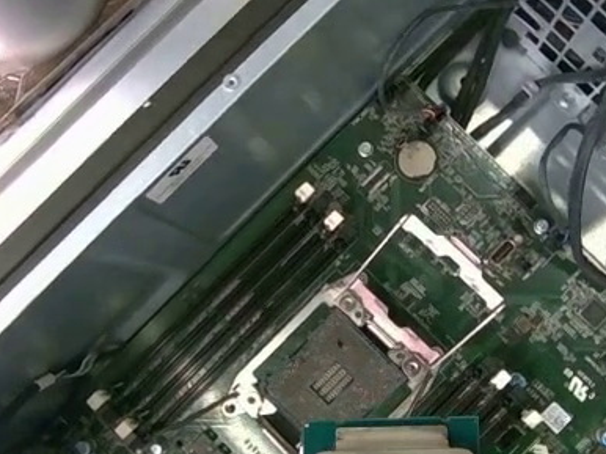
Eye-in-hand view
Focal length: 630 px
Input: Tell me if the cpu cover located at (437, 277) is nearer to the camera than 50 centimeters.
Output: Yes
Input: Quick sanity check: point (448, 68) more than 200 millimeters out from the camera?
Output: Yes
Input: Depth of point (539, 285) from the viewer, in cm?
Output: 31.5 centimeters
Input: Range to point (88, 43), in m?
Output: 0.376 meters
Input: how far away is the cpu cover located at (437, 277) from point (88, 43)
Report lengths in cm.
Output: 23.9 centimeters
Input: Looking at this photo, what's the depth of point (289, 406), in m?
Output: 0.316 meters
